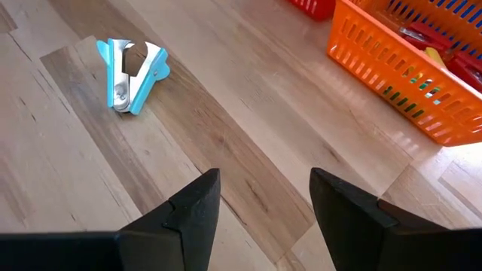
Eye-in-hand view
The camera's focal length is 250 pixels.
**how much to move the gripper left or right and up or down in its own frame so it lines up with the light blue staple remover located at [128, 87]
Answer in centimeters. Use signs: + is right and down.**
-9.5, -2.7

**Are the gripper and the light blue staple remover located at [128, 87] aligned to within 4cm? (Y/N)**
N

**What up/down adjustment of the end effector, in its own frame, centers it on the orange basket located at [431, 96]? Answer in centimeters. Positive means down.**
-2.2

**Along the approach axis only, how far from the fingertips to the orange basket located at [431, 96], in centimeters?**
7.1

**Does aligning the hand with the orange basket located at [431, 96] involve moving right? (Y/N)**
Y

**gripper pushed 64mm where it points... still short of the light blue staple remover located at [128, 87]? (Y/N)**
Y

